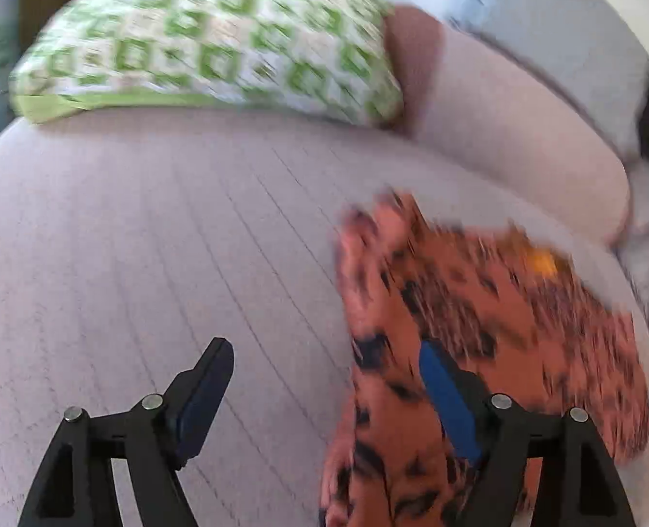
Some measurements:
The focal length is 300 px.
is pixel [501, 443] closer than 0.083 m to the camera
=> Yes
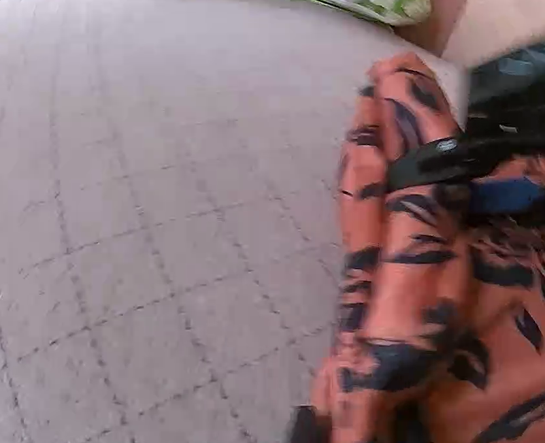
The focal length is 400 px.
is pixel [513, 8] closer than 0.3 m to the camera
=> No
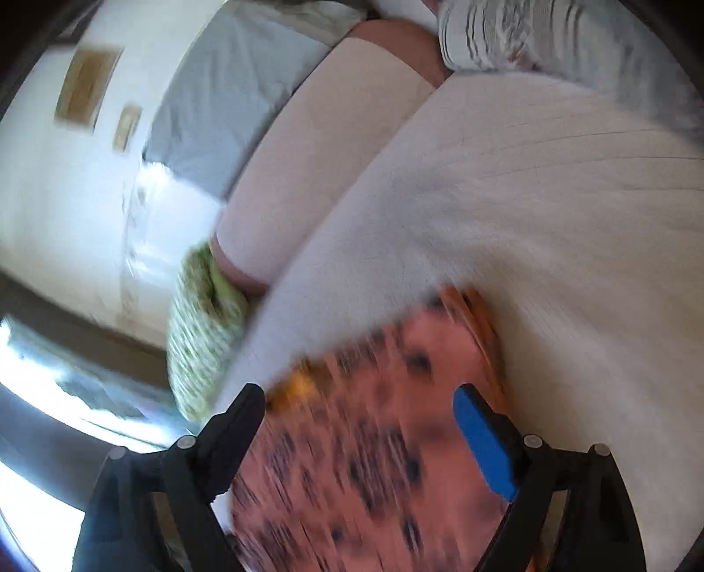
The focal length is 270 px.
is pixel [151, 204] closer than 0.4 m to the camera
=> No
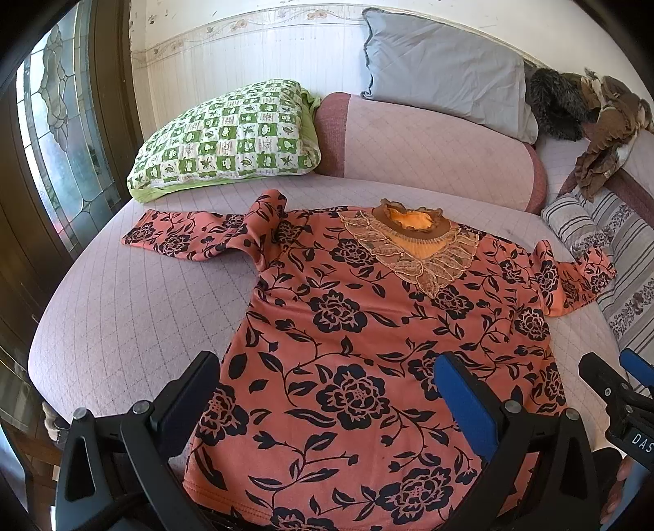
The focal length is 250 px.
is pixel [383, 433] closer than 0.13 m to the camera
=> No
